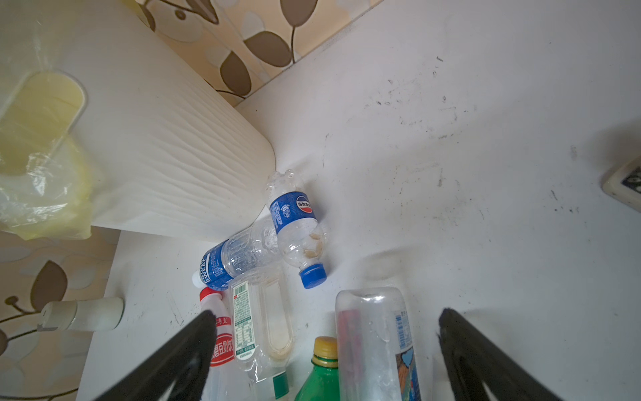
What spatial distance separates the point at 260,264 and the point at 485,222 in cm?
26.9

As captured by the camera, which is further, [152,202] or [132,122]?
[152,202]

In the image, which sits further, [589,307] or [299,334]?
[299,334]

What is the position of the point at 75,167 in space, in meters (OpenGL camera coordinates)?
(-0.219, 0.023, -0.196)

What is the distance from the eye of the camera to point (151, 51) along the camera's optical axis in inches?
9.57

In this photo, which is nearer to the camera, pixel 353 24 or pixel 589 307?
pixel 589 307

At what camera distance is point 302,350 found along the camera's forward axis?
11.11 inches

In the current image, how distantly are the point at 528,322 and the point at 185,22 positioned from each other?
0.650m

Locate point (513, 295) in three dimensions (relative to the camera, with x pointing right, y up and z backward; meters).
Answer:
(0.171, -0.084, -0.204)

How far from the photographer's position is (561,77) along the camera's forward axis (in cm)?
24.4

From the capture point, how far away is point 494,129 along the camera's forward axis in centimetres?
25.9

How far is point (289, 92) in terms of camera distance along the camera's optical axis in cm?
47.4

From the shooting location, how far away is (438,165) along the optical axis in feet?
0.907

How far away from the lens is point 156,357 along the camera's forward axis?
2.92 inches

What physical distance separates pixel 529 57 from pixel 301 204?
1.055 ft

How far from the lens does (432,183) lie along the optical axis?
10.72 inches

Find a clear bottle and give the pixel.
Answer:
(374, 340)

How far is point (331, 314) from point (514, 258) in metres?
0.201
